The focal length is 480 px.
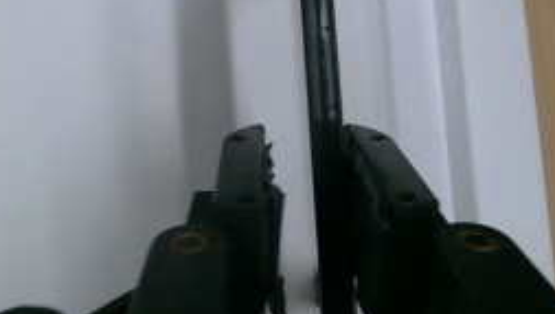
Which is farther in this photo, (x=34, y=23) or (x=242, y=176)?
(x=34, y=23)

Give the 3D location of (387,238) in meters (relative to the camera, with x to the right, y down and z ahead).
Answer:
(0.018, 0.013, 0.079)

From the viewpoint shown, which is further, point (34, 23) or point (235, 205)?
point (34, 23)

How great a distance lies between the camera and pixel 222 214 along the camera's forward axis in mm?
78

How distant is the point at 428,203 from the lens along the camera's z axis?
7.8 cm

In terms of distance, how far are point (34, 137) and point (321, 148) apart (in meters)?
0.132

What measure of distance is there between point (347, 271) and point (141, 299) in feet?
0.154

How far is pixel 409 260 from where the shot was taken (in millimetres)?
80

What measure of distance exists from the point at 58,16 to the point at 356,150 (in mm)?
148

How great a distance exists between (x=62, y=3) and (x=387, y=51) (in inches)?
6.15

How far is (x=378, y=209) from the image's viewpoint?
0.270ft

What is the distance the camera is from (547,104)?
38.2cm

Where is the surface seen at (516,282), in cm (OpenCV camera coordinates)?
(3.2, 1.7, 6.6)

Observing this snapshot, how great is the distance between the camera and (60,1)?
0.187 m

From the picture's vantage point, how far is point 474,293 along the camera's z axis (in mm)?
64

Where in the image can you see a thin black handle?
(316,1)

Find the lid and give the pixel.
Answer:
(104, 34)

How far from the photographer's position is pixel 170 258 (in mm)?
70

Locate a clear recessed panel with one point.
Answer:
(391, 55)
